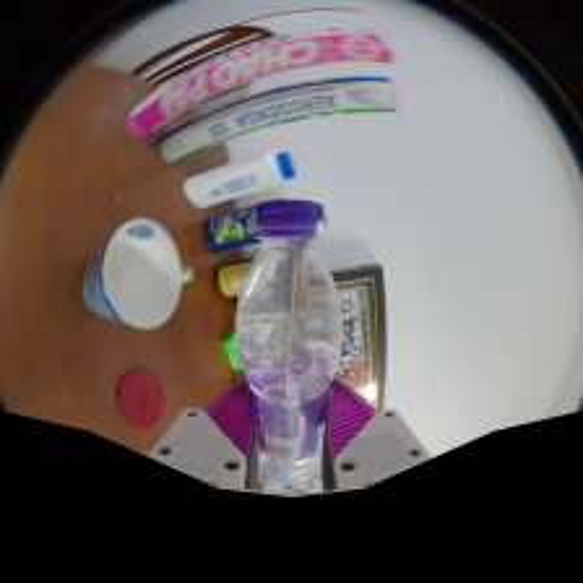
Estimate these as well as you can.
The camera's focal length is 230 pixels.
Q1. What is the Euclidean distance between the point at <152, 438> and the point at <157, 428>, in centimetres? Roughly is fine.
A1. Just about 2 centimetres.

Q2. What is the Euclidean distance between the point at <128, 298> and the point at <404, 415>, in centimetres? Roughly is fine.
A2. Just about 80 centimetres.

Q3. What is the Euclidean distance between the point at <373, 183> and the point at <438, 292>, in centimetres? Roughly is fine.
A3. Just about 33 centimetres.

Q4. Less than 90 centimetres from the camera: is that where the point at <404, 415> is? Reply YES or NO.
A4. YES

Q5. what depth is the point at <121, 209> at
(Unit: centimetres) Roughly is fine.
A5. About 22 centimetres.

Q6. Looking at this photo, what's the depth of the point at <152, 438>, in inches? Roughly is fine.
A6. About 9 inches from the camera.

